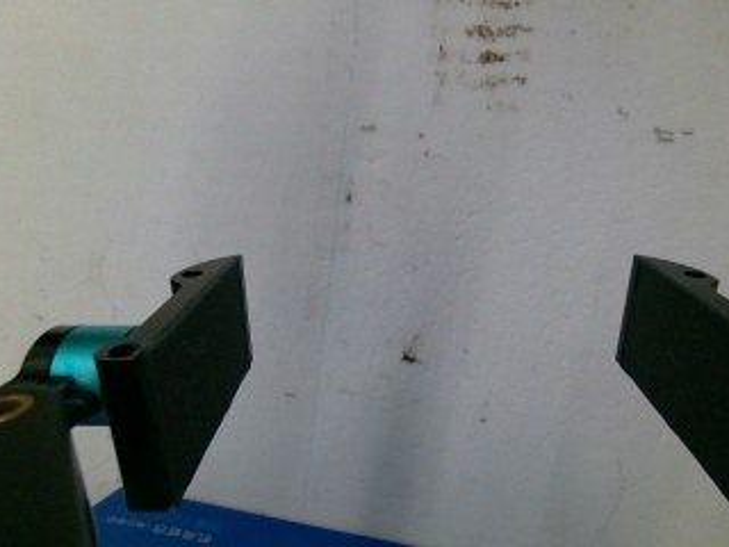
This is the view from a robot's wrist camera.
- For this image, determine the depth of the point at 69,370. (in mm)
- About 79 mm.
- Given the point at 3,203 and the point at 661,140, return the one farther from the camera.
- I think the point at 3,203.
- what's the real distance the point at 69,370 to the point at 661,140
(in mm)
- Just about 224 mm.
- Judging by depth only, is the point at 37,411 nearer to the viewer than the point at 604,185? (Y/N)
- Y
- Now find how far the point at 3,203 is from the point at 604,185. (in mm)
- Estimated: 281 mm.
- How much is the distance from the point at 689,504 to the point at 290,502, in mm?
- It's about 178 mm.
